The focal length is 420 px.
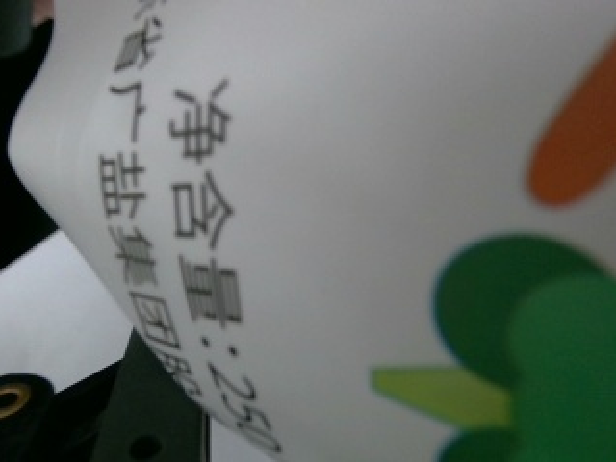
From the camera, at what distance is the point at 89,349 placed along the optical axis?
254mm

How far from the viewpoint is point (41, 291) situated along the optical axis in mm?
322

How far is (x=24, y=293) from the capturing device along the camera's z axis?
1.085 feet

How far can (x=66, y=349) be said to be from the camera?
262 mm

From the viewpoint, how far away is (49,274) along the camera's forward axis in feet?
1.10

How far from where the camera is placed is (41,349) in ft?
0.89

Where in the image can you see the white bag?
[364,193]

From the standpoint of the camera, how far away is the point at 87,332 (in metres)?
0.27
